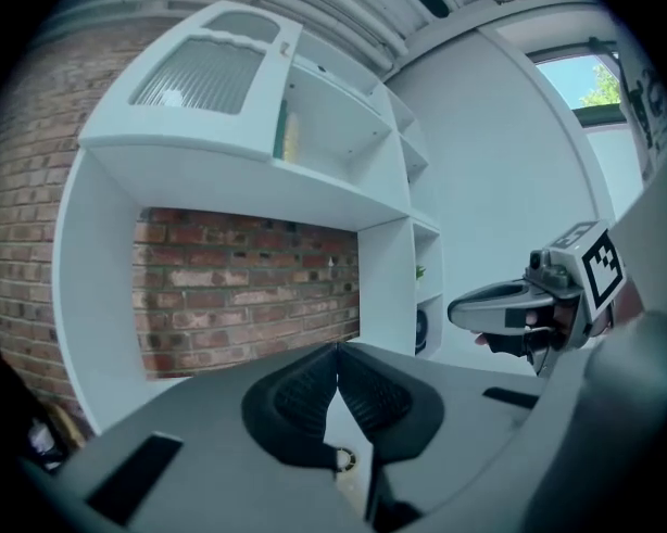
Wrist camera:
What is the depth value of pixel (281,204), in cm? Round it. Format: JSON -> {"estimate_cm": 38}
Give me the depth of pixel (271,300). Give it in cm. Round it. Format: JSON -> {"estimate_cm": 53}
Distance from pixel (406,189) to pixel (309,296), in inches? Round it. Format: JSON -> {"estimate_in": 20}
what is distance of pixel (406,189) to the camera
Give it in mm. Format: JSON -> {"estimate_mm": 476}
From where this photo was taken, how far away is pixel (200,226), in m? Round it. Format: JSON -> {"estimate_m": 0.41}
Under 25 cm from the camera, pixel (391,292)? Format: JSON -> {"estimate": false}
